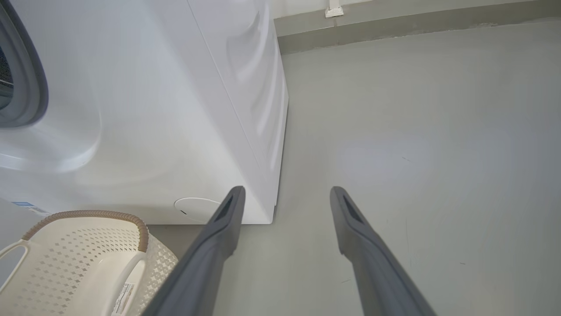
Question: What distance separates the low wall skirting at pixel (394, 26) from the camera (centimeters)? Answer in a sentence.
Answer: Along the camera's viewing axis, the low wall skirting at pixel (394, 26) is 75.9 cm out.

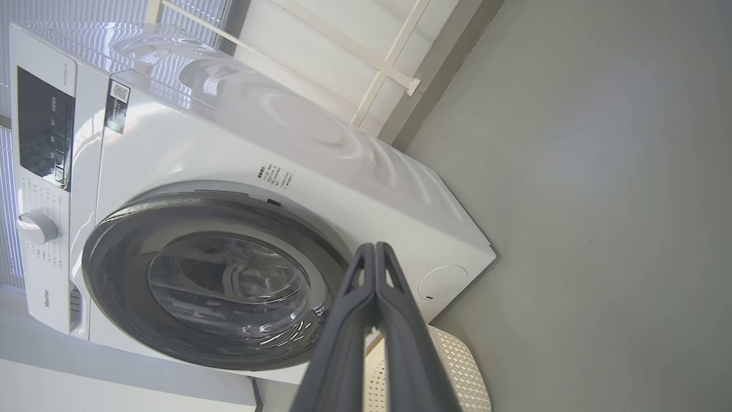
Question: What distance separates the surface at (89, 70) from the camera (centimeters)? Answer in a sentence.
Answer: Along the camera's viewing axis, the surface at (89, 70) is 27.7 cm out.

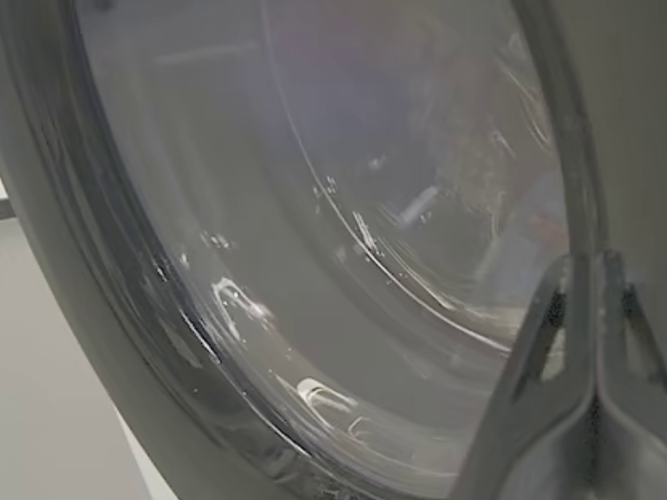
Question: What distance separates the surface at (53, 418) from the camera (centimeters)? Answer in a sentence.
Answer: Along the camera's viewing axis, the surface at (53, 418) is 104.1 cm out.

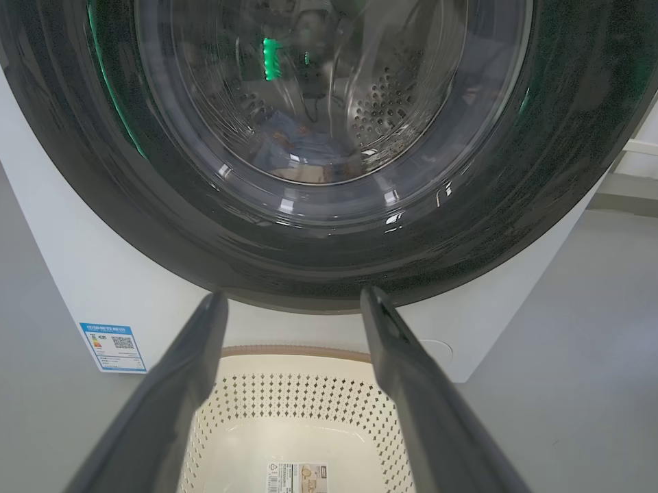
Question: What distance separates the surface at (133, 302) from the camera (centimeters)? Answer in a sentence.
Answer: Along the camera's viewing axis, the surface at (133, 302) is 39.0 cm out.

